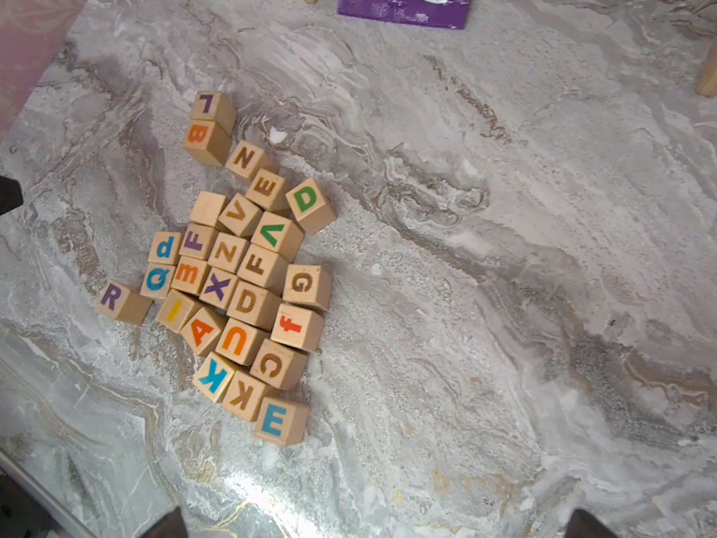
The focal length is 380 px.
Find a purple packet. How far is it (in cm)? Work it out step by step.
Location: (424, 3)
Edges: (338, 5), (468, 5)
Size in the image = 468 - 338 = 130 px
Actual size ~ 13.4 cm
Depth = focal length * actual size / size in the image = 380 * 13.4 / 130 = 39.2 cm
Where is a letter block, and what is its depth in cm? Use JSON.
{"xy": [121, 304], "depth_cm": 35.4}
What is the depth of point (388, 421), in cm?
30.4
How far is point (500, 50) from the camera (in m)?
0.35
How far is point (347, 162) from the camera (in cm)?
36.5
